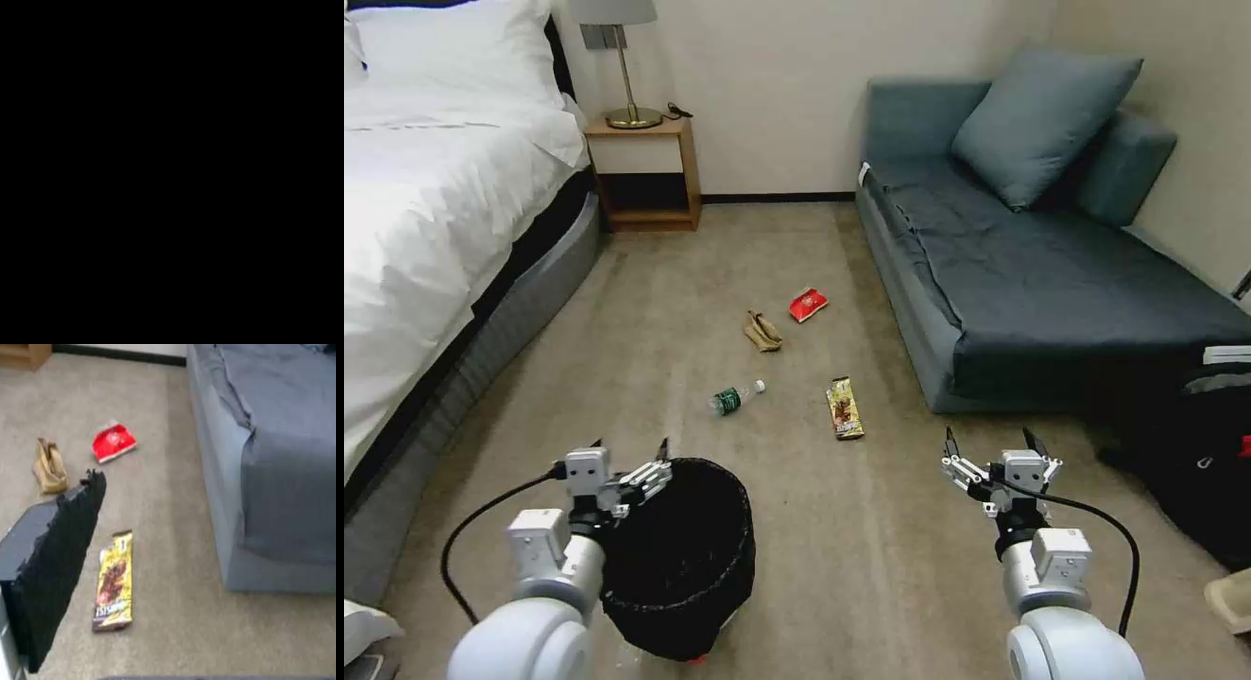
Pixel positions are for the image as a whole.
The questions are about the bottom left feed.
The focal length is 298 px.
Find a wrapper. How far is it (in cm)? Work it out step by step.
Position in the image: (114, 581)
Edges: (112, 535), (112, 630)
Apparent size = 630 - 535 = 95 px
Physical size: about 20.0 cm
Distance from the camera = focal length * physical size / apparent size = 298 * 20.0 / 95 = 62.7 cm
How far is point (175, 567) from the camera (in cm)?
72.5
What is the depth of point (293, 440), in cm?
52.3
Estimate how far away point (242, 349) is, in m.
0.947
